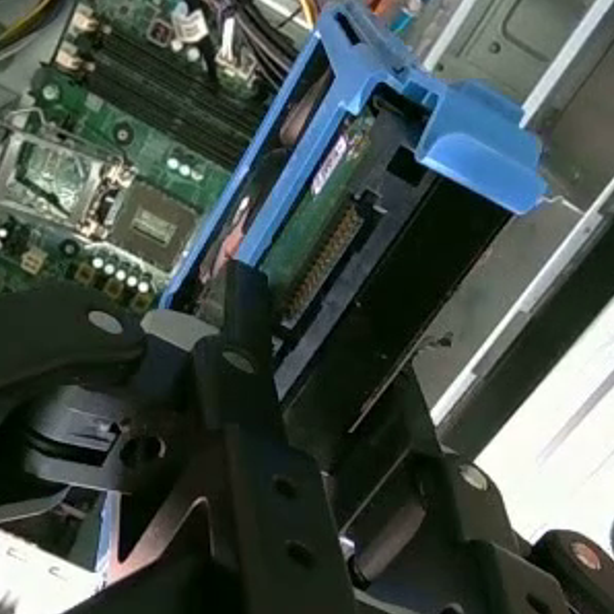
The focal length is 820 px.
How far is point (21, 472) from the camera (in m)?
0.10
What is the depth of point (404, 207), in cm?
13.0
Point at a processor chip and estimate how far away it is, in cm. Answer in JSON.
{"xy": [153, 223], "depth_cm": 46.3}
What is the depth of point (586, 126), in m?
0.39
